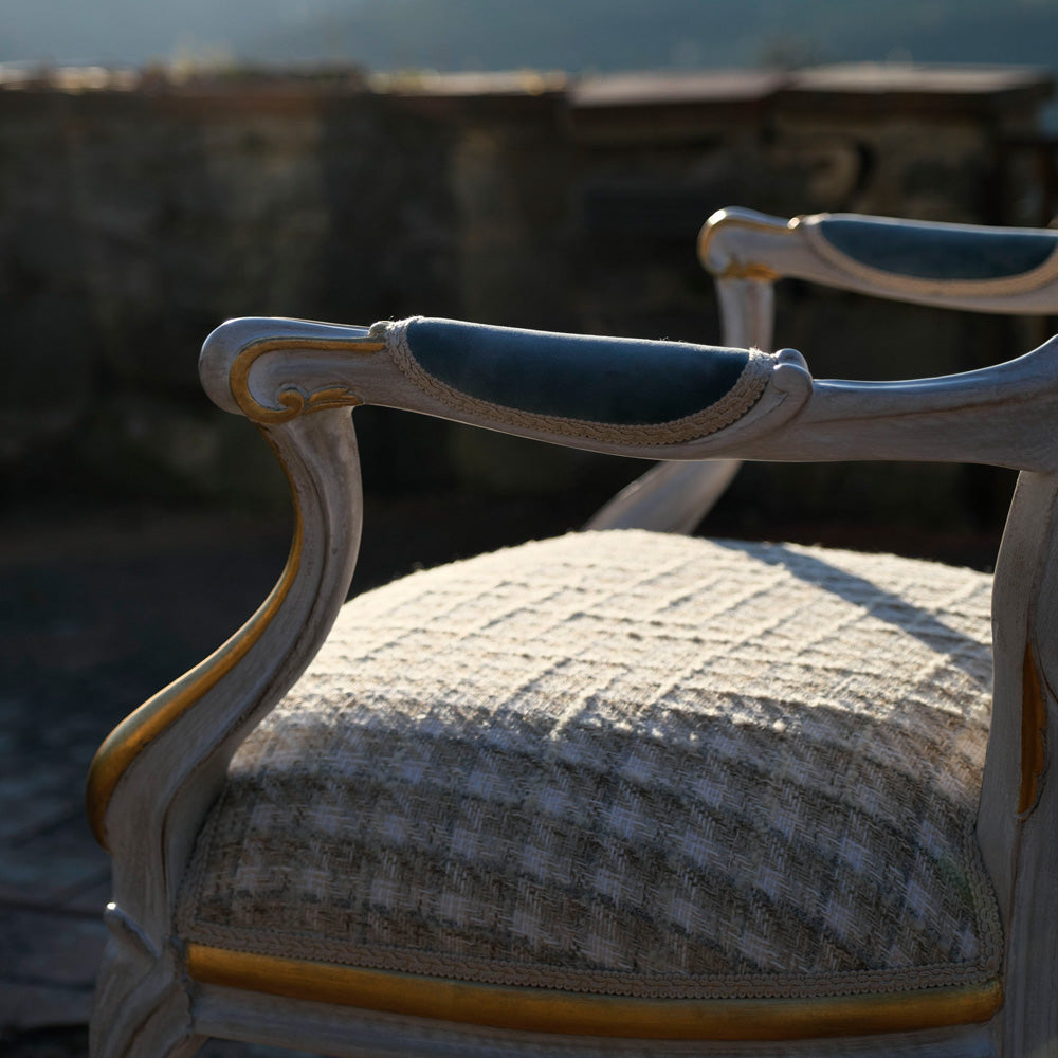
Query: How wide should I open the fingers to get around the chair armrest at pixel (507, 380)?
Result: 5.5 cm
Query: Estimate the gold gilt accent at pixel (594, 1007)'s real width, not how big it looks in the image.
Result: 2.2 cm
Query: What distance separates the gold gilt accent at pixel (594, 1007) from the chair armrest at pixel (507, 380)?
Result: 36.3 cm
